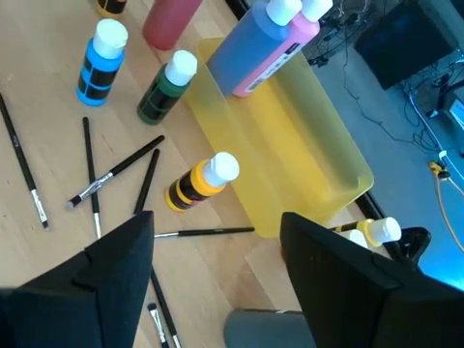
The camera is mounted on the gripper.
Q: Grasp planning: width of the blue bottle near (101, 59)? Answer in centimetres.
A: Something like 3.3 cm.
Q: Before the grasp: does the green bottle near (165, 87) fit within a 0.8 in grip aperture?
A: No
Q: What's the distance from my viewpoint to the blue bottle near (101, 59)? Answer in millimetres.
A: Roughly 283 mm.
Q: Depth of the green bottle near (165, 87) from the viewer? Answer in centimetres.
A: Roughly 31.3 cm.
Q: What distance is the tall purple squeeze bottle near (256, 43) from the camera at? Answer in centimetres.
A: Close to 32.6 cm.
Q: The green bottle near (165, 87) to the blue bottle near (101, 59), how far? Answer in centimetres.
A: Looks like 6.5 cm.
